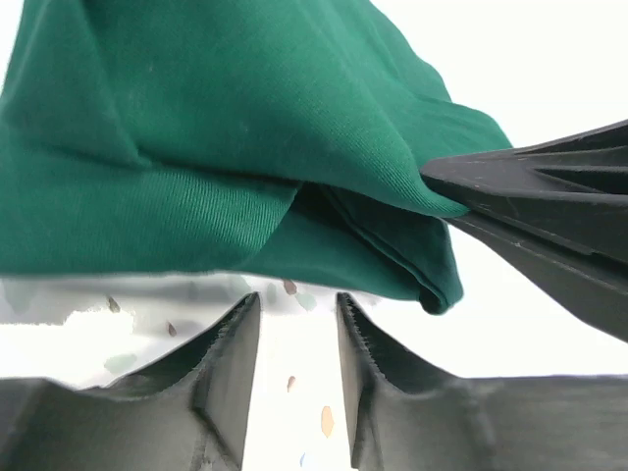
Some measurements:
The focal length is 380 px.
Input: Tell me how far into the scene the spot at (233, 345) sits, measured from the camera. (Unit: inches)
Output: about 3.9 in
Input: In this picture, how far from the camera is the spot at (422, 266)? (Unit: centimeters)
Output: about 19.7 cm
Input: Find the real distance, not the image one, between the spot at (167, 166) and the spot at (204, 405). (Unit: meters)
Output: about 0.056 m
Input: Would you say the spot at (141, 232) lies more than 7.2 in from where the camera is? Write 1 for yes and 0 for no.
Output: 0
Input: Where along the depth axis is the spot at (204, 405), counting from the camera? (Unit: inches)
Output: about 2.9 in
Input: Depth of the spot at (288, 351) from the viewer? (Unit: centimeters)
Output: about 20.3 cm
